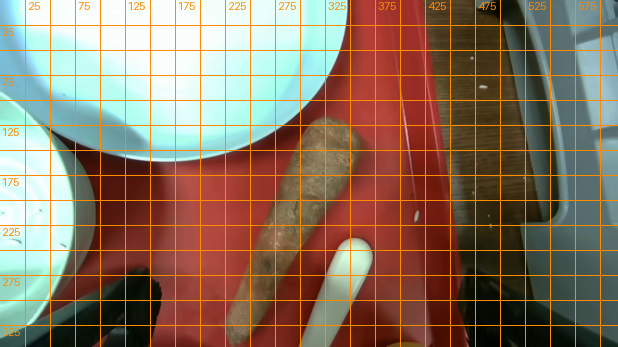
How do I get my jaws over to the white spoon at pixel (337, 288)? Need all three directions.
1.6 centimeters to the right, 6.0 centimeters down and 5.6 centimeters forward
